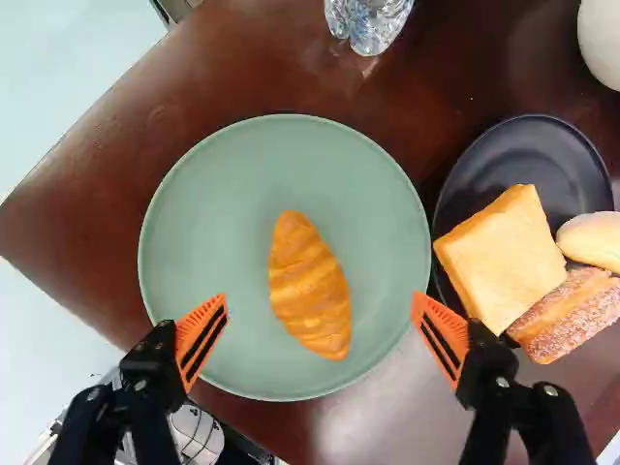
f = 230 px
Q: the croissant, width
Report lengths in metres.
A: 0.063 m
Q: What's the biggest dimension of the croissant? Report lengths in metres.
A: 0.120 m
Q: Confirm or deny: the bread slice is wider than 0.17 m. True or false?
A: false
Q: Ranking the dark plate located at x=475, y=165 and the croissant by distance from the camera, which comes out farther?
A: the dark plate
